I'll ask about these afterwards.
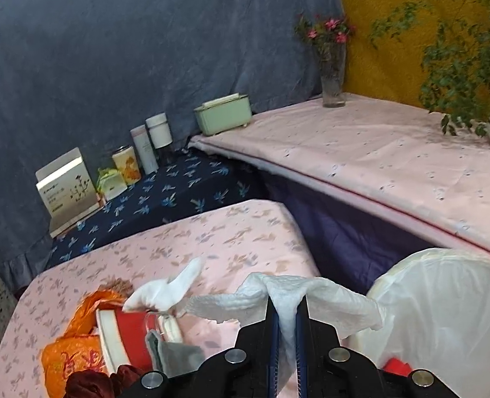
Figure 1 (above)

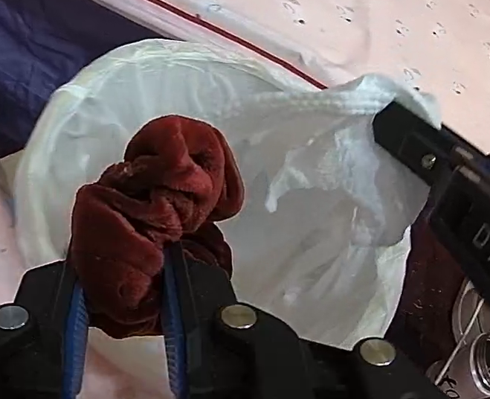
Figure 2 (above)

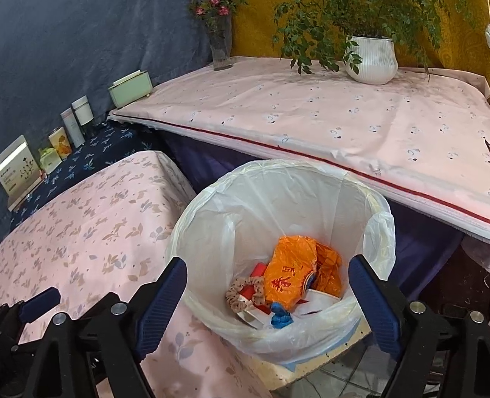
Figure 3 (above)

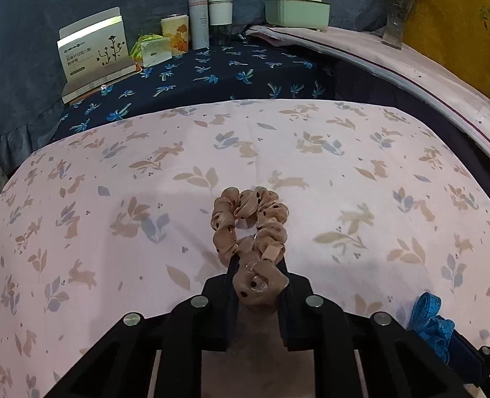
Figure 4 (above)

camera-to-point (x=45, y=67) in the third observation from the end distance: 24.8 in.
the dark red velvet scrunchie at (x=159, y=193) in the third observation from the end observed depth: 4.2 in.
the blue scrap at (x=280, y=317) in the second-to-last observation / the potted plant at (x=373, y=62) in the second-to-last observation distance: 24.0 in.
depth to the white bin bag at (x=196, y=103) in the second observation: 14.4 in.
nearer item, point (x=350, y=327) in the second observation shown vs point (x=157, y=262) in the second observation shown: Point (x=157, y=262) in the second observation shown.
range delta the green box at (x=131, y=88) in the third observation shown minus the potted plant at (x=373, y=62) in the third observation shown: 14.6 in.
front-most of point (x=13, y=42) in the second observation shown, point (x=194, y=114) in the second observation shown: Point (x=194, y=114) in the second observation shown.
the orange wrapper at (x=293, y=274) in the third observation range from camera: 13.9 in.
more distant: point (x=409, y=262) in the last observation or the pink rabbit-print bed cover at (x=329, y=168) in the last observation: The pink rabbit-print bed cover at (x=329, y=168) in the last observation.
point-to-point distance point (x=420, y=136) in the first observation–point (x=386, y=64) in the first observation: 20.1 in.
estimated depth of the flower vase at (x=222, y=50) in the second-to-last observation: 38.2 in.
